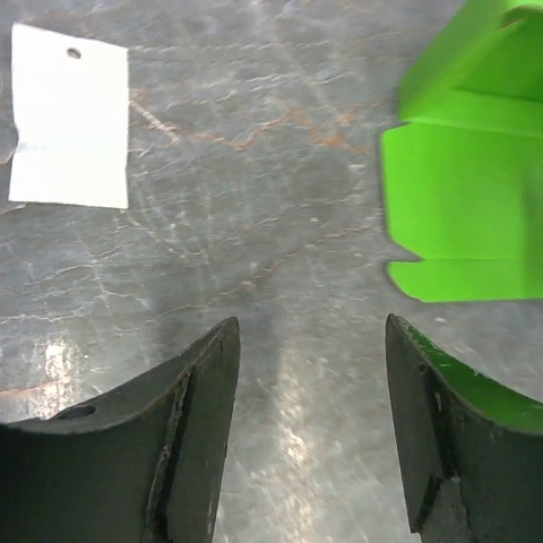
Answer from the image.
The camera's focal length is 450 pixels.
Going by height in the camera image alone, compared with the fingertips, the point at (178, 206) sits higher.
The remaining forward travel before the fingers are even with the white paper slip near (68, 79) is 11.0 centimetres.
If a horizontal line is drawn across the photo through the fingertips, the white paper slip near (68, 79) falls above it.
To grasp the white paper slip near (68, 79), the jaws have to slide left.
